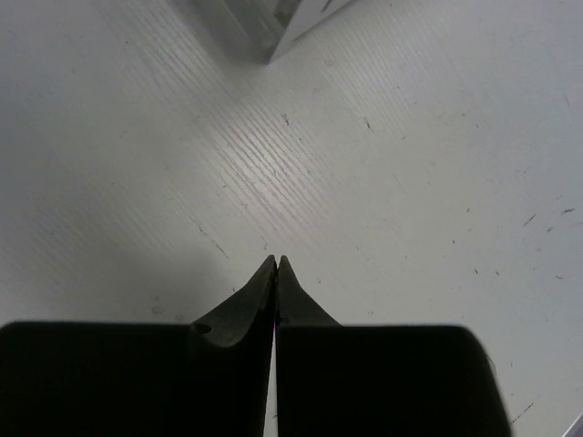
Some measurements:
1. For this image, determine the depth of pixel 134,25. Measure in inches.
approx. 8.5 in
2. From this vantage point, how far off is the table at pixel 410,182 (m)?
approx. 0.273 m
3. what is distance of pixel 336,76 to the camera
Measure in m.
approx. 0.253 m
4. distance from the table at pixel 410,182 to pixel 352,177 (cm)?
approx. 4.8 cm
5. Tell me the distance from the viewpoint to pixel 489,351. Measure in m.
approx. 0.303 m
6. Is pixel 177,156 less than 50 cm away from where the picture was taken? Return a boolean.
true
